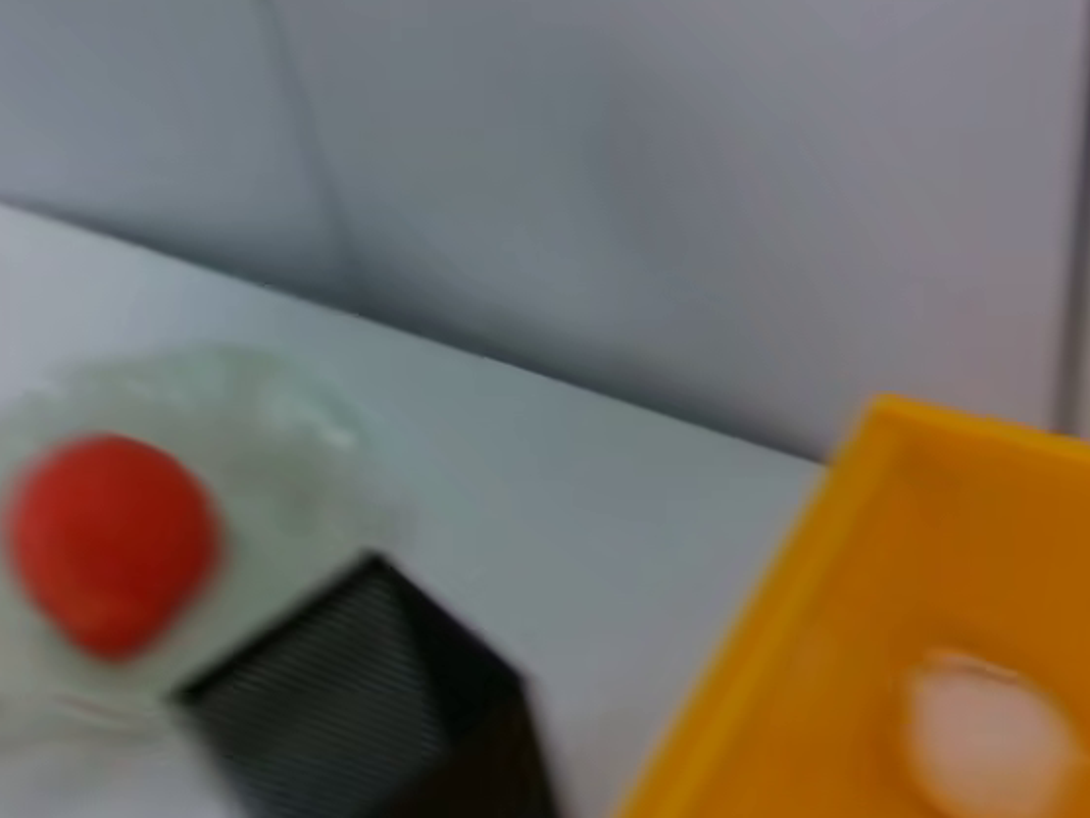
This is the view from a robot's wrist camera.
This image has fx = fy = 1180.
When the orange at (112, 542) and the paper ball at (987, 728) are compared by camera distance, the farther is the orange.
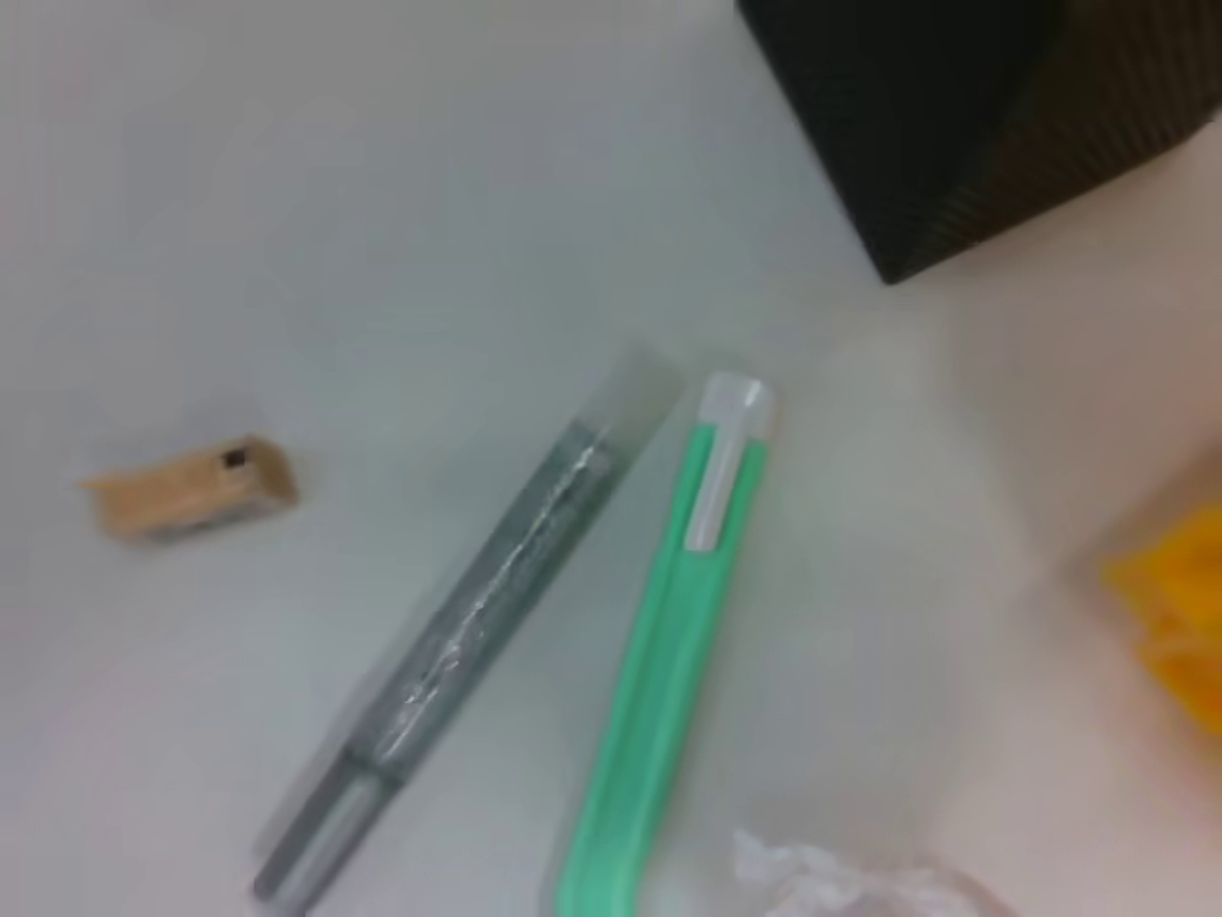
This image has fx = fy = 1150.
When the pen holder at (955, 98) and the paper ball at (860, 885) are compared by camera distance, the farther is the paper ball.
